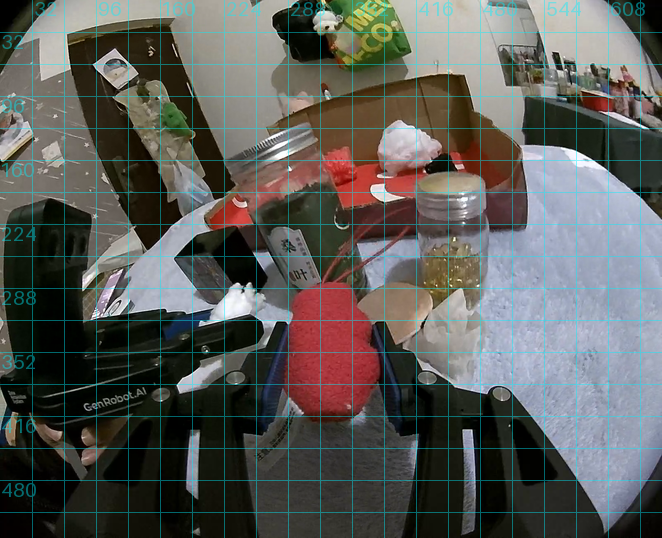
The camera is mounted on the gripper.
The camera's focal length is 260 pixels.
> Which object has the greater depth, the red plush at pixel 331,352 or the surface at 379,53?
The surface at 379,53
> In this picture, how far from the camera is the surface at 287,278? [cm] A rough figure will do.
About 17 cm
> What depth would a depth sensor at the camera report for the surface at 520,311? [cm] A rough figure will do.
About 12 cm
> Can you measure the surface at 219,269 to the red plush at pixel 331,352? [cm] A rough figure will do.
About 15 cm
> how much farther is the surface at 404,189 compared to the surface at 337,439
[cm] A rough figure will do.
About 20 cm
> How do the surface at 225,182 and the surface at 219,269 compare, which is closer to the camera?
The surface at 219,269
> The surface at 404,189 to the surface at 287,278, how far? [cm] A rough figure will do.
About 21 cm
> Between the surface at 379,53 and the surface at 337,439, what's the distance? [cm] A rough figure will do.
About 120 cm
